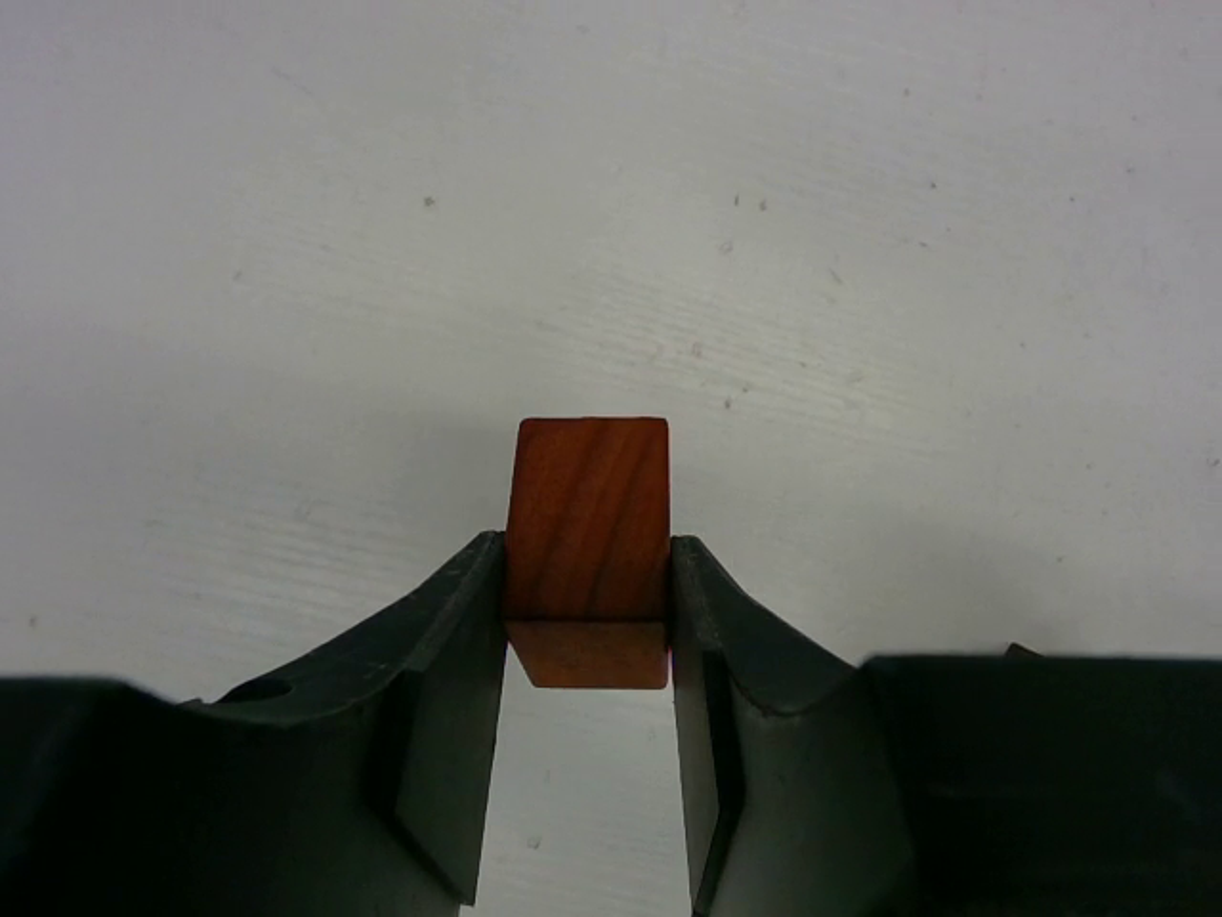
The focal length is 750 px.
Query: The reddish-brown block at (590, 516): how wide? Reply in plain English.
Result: Around 1.1 inches, I'd say.
